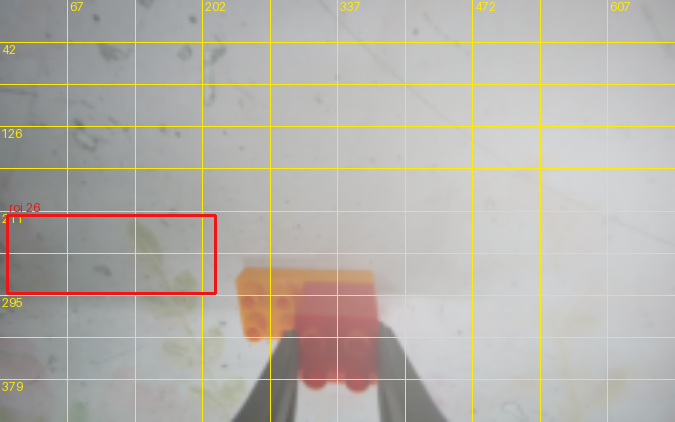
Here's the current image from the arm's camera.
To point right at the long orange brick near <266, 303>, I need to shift 3 centimetres to the left and 0 centimetres up.
